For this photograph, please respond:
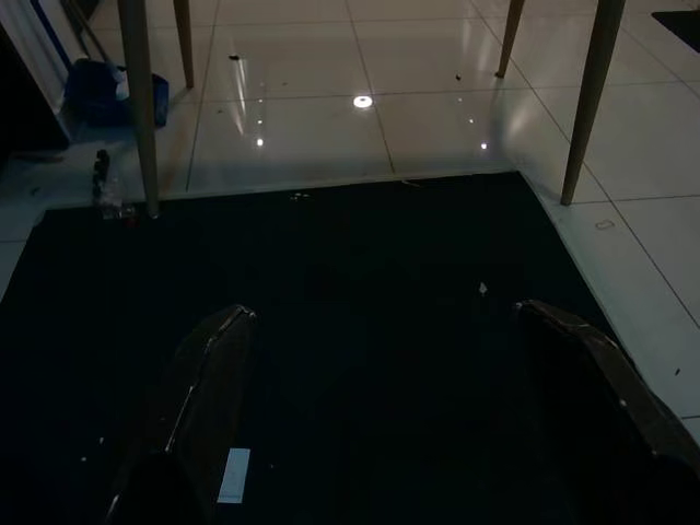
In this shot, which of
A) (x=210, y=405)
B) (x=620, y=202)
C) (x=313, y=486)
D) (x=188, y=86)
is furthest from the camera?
(x=188, y=86)

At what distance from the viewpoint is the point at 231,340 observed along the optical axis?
88 millimetres

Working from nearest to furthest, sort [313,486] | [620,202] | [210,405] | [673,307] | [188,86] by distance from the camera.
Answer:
[210,405]
[313,486]
[673,307]
[620,202]
[188,86]

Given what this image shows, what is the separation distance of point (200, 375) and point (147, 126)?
1.045m

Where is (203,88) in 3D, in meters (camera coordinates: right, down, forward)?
(-0.518, -0.597, 1.526)

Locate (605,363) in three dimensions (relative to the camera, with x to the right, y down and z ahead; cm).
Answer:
(4.3, 1.8, 7.7)

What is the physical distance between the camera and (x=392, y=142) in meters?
1.355

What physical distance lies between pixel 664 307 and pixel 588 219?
0.930 feet

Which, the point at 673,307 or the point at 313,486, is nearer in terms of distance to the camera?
the point at 313,486

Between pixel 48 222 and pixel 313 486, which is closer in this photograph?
pixel 313 486

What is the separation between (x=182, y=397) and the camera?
0.073 metres

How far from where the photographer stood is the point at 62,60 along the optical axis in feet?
4.355

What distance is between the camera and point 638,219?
1.175 meters

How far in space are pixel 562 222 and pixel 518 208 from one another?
0.116 meters

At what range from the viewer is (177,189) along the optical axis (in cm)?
122.4

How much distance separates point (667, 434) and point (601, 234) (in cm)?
122.6

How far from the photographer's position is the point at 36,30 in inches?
48.15

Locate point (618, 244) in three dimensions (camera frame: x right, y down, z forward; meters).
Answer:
(0.660, -0.046, 1.121)

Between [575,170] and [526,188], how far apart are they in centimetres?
13.4

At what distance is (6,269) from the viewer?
1.055 metres

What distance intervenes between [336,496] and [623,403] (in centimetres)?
80.4

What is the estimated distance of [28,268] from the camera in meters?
1.049

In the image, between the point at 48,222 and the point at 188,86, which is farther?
the point at 188,86
